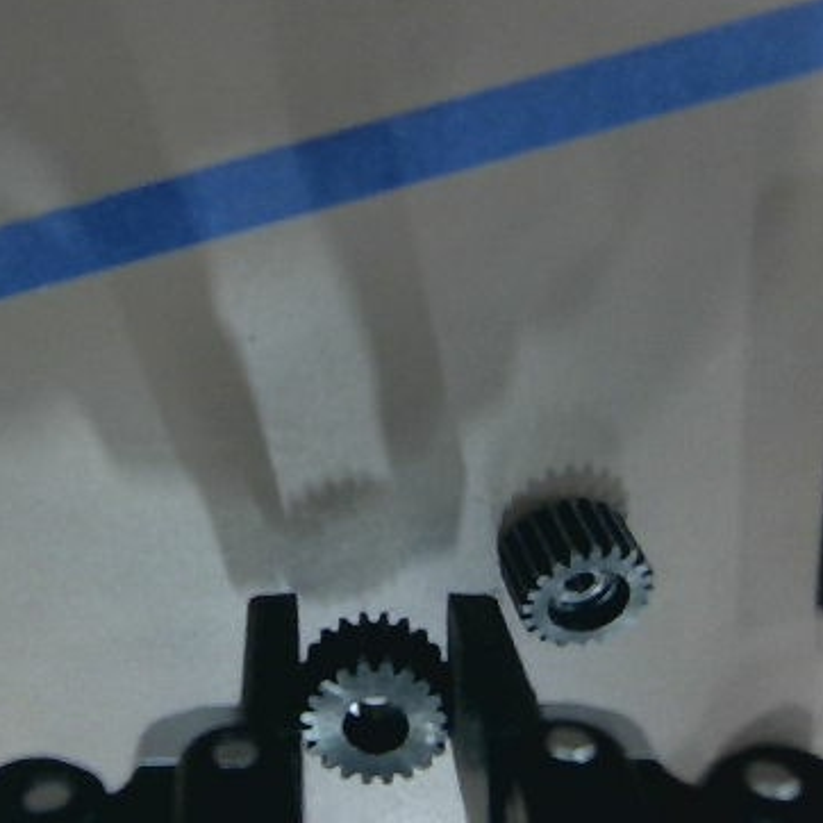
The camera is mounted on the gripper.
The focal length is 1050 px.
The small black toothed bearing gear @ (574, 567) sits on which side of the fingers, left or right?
right

